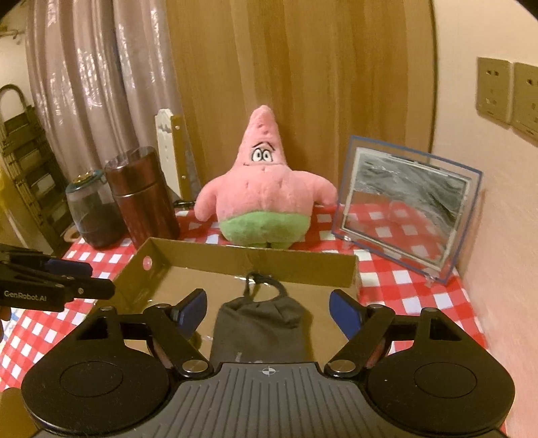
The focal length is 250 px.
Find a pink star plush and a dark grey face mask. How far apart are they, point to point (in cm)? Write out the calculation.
Pink star plush: pixel (262, 192), depth ≈ 36.9 cm
Dark grey face mask: pixel (262, 323), depth ≈ 29.7 cm
Difference across the image ≈ 17.1 cm
Depth difference = 36.9 - 29.7 = 7.2 cm
Total distance = √(difference across the image² + depth difference²) = √(17.1² + 7.2²) = 18.6 cm
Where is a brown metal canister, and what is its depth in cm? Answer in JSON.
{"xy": [141, 195], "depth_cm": 40.9}
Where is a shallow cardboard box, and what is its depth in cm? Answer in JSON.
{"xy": [256, 259], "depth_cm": 36.3}
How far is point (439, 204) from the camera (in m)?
0.296
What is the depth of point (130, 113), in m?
1.266
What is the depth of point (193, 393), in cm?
4.6
